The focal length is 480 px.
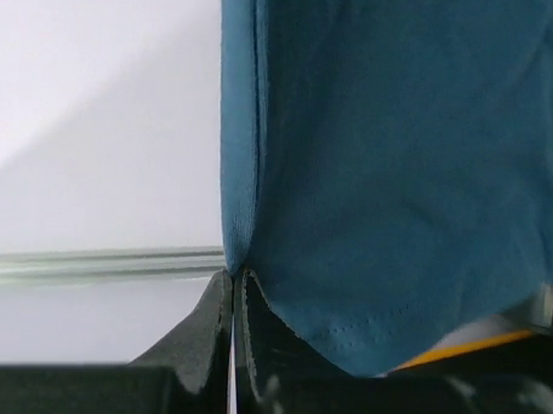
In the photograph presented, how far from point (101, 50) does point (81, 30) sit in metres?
0.025

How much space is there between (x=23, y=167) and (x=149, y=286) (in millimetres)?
210

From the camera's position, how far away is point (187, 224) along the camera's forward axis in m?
0.599

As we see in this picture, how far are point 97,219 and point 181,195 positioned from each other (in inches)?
4.15

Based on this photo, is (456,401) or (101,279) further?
(101,279)

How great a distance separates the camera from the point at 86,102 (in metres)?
0.482

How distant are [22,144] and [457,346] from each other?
548 millimetres

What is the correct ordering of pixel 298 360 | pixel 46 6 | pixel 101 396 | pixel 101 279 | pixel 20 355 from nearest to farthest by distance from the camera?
pixel 101 396
pixel 298 360
pixel 46 6
pixel 20 355
pixel 101 279

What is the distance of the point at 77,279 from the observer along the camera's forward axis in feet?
1.869

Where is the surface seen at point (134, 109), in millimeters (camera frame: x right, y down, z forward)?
(-153, -104, 501)

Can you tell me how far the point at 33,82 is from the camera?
457 millimetres

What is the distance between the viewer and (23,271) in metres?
0.554

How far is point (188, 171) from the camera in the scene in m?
0.557

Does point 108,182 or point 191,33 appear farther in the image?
point 108,182

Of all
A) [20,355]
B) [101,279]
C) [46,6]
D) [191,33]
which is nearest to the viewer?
[46,6]

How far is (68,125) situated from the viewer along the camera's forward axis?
0.490 m

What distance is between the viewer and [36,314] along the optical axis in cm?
54.7

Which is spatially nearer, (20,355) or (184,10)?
(184,10)

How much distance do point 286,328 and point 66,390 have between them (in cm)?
6.6

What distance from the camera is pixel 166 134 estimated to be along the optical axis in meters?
0.526

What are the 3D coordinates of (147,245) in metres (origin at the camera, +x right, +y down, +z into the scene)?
(-0.166, 0.049, 0.598)

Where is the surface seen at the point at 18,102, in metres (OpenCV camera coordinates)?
(-0.261, -0.107, 0.463)

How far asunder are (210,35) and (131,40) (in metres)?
0.078
